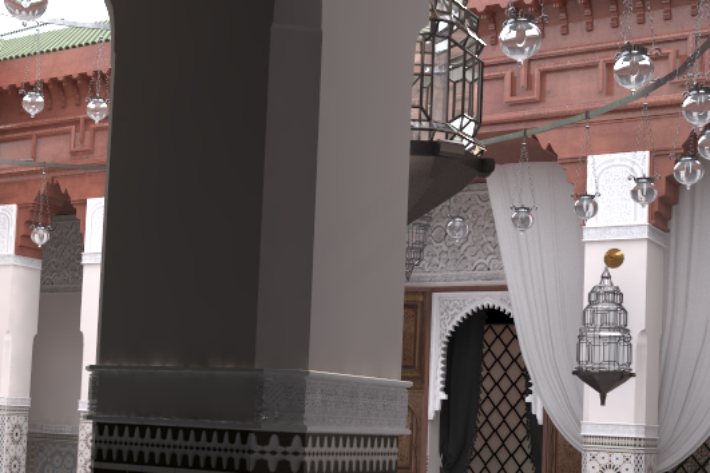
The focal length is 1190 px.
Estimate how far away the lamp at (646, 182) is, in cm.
359.1
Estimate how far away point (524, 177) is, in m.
4.12
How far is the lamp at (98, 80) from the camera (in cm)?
434.6
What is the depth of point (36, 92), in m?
4.25
